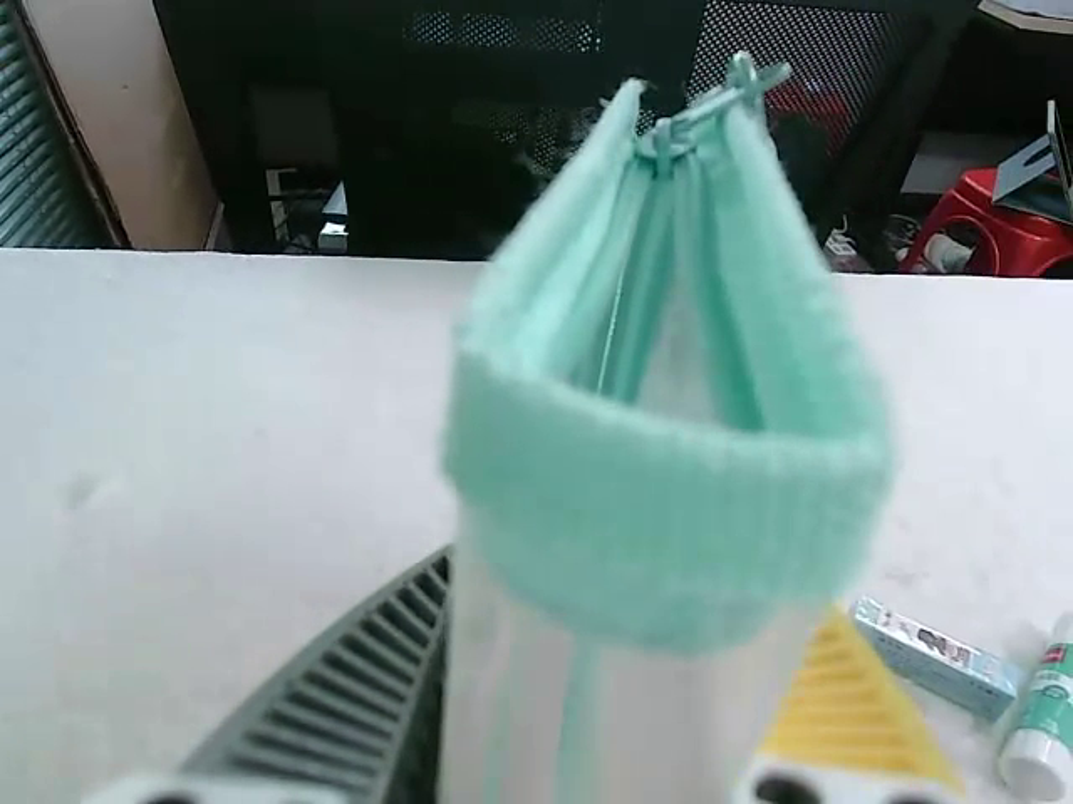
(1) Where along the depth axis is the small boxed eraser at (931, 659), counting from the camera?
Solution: Roughly 27.0 centimeters
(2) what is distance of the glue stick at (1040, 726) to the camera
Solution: Roughly 25.0 centimeters
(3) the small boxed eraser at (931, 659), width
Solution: Roughly 2.0 centimeters
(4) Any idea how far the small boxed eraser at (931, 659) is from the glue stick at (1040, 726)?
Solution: Roughly 3.7 centimeters
